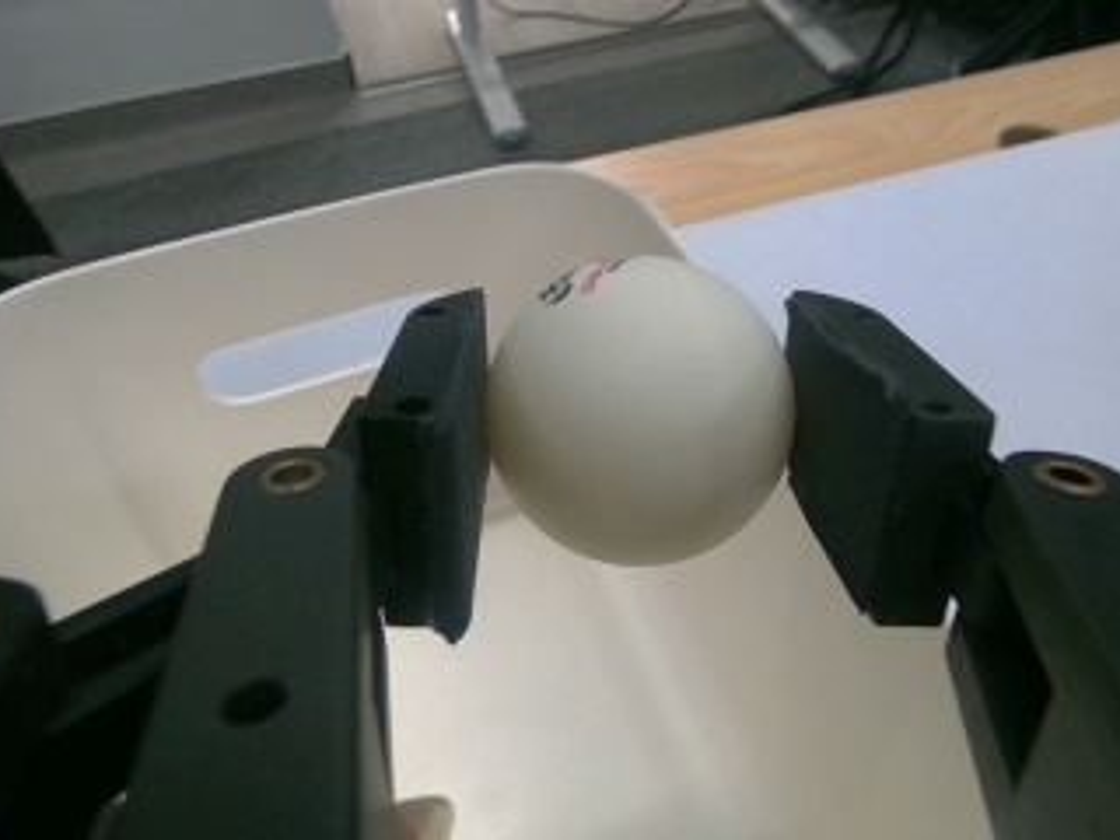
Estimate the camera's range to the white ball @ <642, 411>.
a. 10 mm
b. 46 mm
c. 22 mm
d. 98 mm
d.
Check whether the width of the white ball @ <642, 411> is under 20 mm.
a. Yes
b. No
b.
